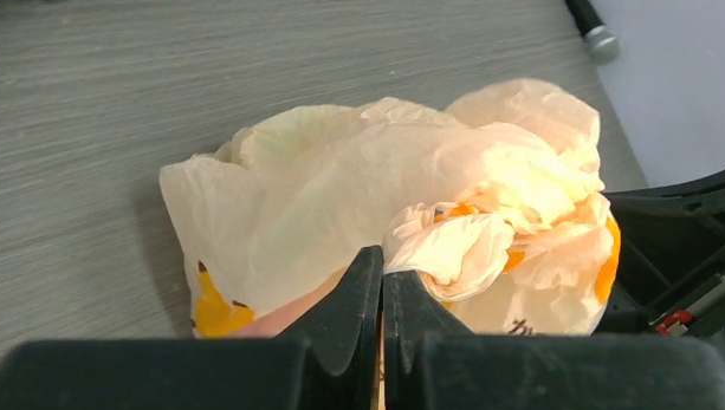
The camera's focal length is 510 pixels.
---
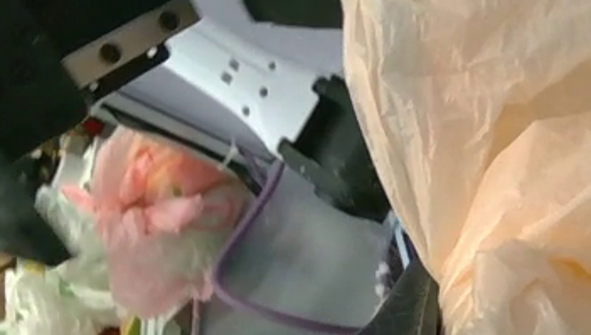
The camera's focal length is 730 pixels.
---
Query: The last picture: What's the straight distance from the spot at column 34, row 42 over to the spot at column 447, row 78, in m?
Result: 0.129 meters
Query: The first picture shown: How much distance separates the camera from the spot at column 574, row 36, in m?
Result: 0.698 meters
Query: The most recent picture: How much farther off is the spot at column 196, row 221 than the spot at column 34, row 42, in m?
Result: 0.613 meters
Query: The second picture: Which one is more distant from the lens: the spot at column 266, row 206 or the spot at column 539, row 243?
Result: The spot at column 266, row 206
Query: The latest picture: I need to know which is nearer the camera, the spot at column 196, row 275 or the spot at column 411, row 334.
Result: The spot at column 411, row 334
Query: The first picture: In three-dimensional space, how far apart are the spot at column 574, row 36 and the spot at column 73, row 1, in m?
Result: 0.612 meters
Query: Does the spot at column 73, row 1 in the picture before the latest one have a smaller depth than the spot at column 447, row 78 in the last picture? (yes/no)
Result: No
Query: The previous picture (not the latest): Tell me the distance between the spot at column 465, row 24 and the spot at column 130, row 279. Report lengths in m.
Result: 0.440 meters
